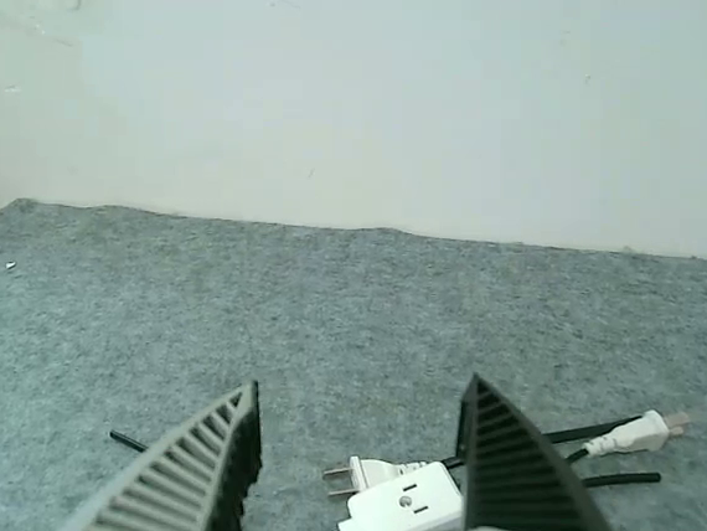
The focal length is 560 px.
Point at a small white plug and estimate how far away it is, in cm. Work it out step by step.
Pixel: (646, 433)
Endpoints: (607, 453), (685, 414)
Size in pixels = √((685 − 607)² + (453 − 414)²) = 87 px
Real size ≈ 4.6 cm
Depth = focal length × real size / size in pixels = 560 × 4.6 / 87 = 29.6 cm
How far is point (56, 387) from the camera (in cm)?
35.2
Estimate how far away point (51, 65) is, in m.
0.464
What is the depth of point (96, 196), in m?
0.536
